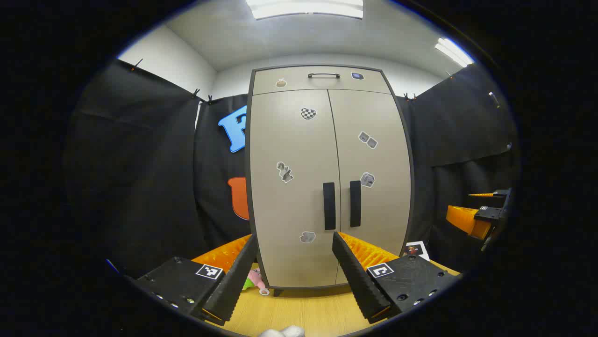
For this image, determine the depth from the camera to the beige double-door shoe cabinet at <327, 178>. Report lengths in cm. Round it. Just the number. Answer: 41
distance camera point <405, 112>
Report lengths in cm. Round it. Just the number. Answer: 89
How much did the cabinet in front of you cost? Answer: I can't tell the cabinet's price from a photo.
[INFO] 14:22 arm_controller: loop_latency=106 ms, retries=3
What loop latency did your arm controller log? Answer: 106 ms
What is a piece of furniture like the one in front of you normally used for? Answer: Storing things inside.
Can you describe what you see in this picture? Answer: A closed beige cabinet with stickers on its doors stands on a light wooden surface, with dark curtains around it and orange-tipped gripper fingers in the foreground.
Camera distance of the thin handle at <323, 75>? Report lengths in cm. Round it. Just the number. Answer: 44
